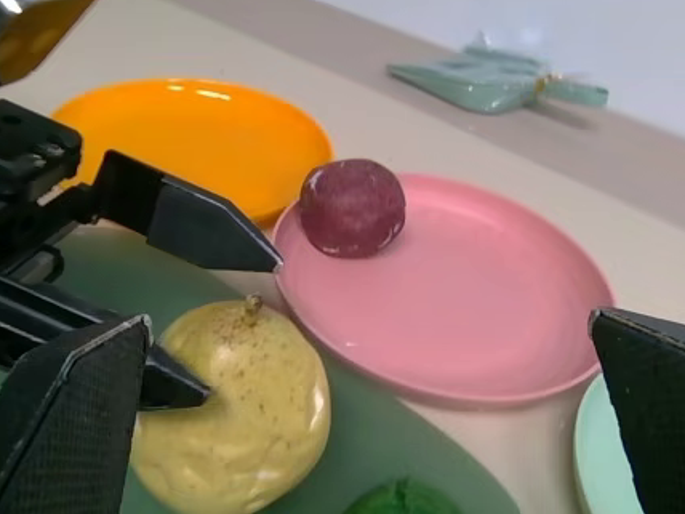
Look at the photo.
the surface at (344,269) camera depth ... 14.5 inches
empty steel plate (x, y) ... Empty steel plate not found
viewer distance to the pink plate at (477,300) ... 14.5 inches
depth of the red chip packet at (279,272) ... Not in view
